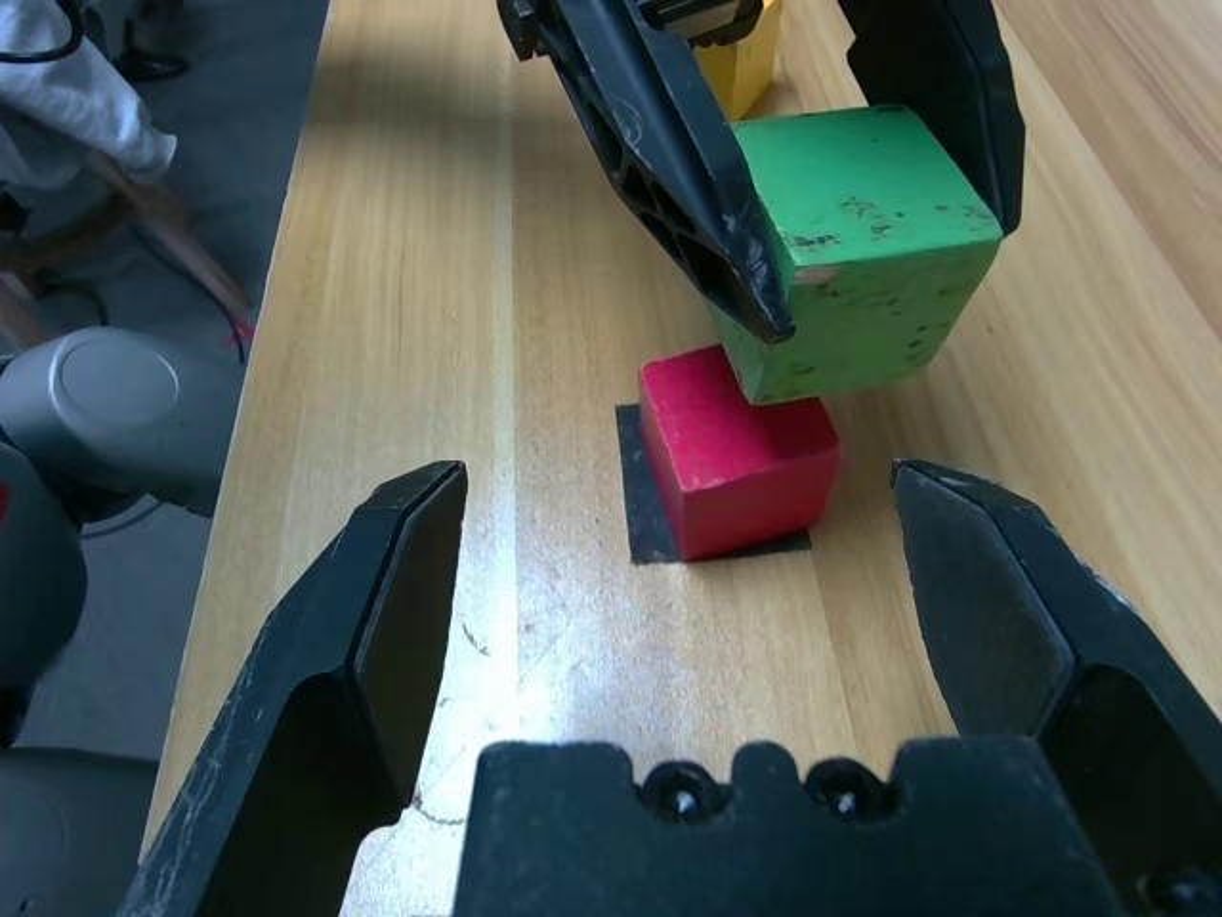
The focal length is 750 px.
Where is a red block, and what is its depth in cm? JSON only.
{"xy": [737, 447], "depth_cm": 18.1}
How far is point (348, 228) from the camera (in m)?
0.30
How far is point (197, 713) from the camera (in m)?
0.20
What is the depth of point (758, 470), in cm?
17.8
